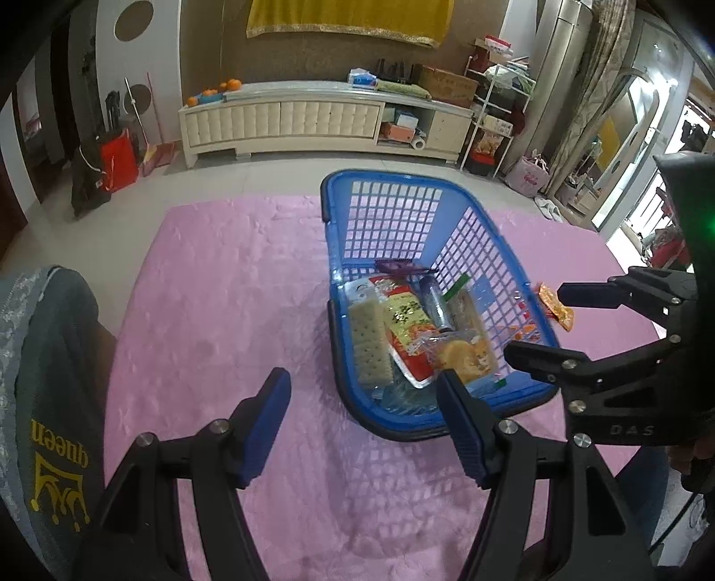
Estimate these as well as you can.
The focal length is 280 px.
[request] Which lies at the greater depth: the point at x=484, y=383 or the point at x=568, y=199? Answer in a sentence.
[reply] Given the point at x=484, y=383 and the point at x=568, y=199, the farther one from the lens is the point at x=568, y=199.
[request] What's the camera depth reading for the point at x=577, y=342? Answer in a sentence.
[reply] As far as I can tell, the point at x=577, y=342 is 339 millimetres from the camera.
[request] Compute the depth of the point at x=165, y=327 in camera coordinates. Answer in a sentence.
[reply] From the viewpoint of this photo, the point at x=165, y=327 is 257 millimetres away.
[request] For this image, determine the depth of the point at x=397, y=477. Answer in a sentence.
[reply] The depth at the point at x=397, y=477 is 209 millimetres.
